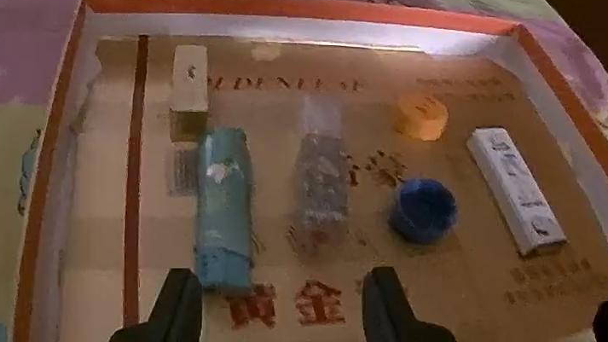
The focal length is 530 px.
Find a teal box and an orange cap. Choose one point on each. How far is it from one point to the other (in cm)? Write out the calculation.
Teal box: pixel (224, 205), depth ≈ 21.7 cm
Orange cap: pixel (420, 117), depth ≈ 27.8 cm
Gap in the image plane ≈ 10.7 cm
Depth gap = 27.8 - 21.7 = 6.1 cm
Straight-line distance = √(gap in the image plane² + depth gap²) = √(10.7² + 6.1²) = 12.3 cm
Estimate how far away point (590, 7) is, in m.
0.758
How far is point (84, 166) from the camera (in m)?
0.235
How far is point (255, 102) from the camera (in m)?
0.285
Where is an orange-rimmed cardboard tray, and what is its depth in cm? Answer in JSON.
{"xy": [47, 138], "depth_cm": 20.9}
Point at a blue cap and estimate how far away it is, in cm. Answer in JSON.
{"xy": [423, 210], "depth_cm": 23.6}
